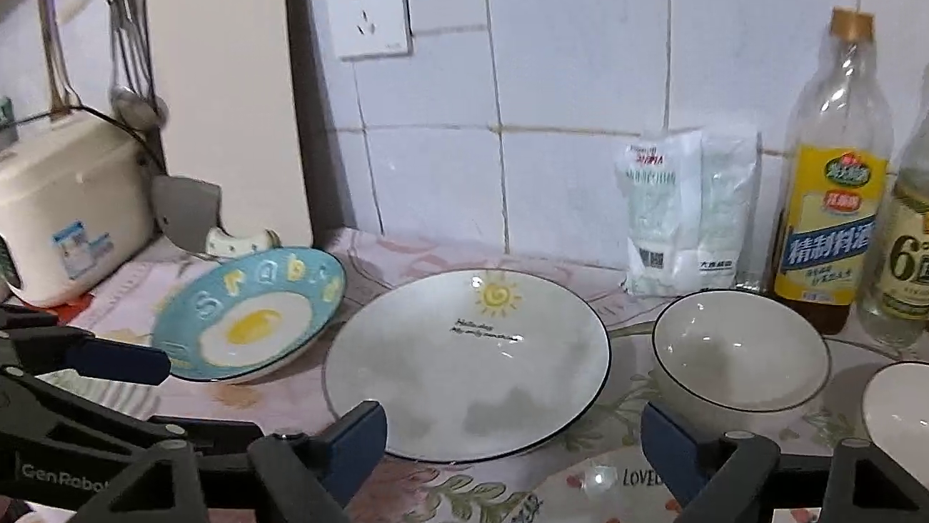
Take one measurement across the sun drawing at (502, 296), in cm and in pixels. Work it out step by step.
True size ≈ 3.7 cm
Endpoints: (477, 295), (520, 297)
Size in pixels = sqrt((520 - 477)^2 + (297 - 295)^2) = 43 px
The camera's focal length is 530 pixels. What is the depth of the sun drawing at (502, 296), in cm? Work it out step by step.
Depth = focal length * true size / size in pixels = 530 * 3.7 / 43 = 45.6 cm
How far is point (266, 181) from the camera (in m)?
0.54
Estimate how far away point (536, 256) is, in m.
0.54
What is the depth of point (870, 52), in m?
0.29
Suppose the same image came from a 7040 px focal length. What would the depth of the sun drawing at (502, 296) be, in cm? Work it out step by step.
Depth = focal length * true size / size in pixels = 7040 * 3.7 / 43 = 605.8 cm
